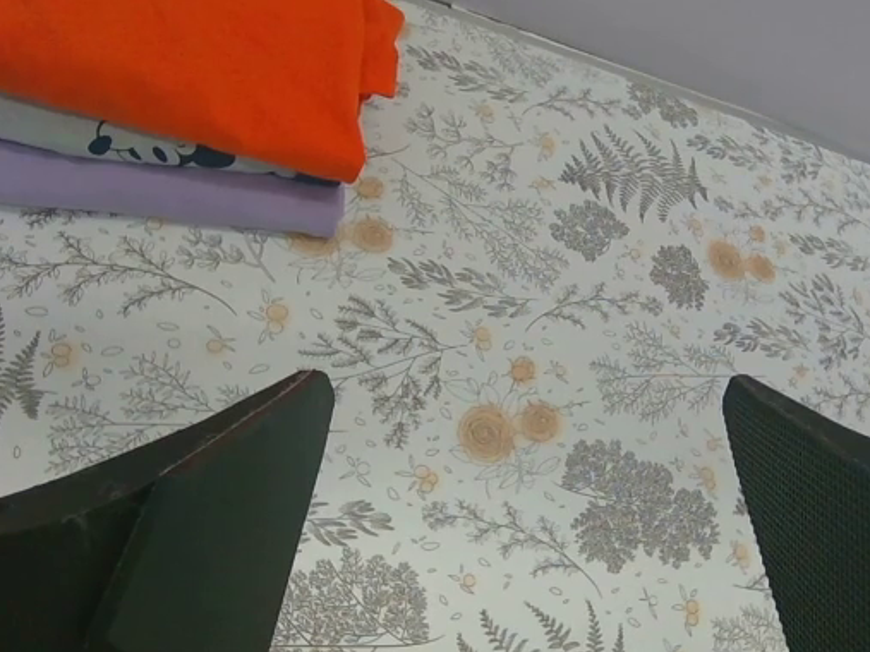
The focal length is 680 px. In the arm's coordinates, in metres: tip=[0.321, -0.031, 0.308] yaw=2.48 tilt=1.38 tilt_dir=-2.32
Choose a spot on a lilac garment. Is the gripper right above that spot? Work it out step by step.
Lilac garment: at (33, 177)
Spot straight below the gripper: (318, 547)
Offset right in the image ≈ -0.190 m
Offset up in the image ≈ 0.184 m
Image right, in the arm's axes = (cos(yaw), sin(yaw)) = (cos(2.48), sin(2.48)) = (-0.789, 0.614)
Image up, in the arm's axes = (-sin(yaw), cos(yaw)) = (-0.614, -0.789)
Move = offset right × image right + offset up × image up = -0.190 × (-0.789, 0.614) + 0.184 × (-0.614, -0.789) = (0.037, -0.262) m
New position = tip + move = (0.321, -0.031) + (0.037, -0.262) = (0.358, -0.293) m
Length of the move = √(0.037² + (-0.262)²) = 0.265 m
Lined up (within 0.02 m)? 0.265 ≥ 0.02, so no
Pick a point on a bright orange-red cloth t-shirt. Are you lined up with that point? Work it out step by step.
Bright orange-red cloth t-shirt: at (211, 16)
Spot straight below the gripper: (318, 547)
Offset right in the image ≈ -0.115 m
Offset up in the image ≈ 0.267 m
Image right, in the arm's axes = (cos(yaw), sin(yaw)) = (cos(2.48), sin(2.48)) = (-0.789, 0.614)
Image up, in the arm's axes = (-sin(yaw), cos(yaw)) = (-0.614, -0.789)
Move = offset right × image right + offset up × image up = -0.115 × (-0.789, 0.614) + 0.267 × (-0.614, -0.789) = (-0.073, -0.281) m
New position = tip + move = (0.321, -0.031) + (-0.073, -0.281) = (0.248, -0.312) m
Length of the move = √((-0.073)² + (-0.281)²) = 0.290 m
Lined up (within 0.02 m)? 0.290 ≥ 0.02, so no
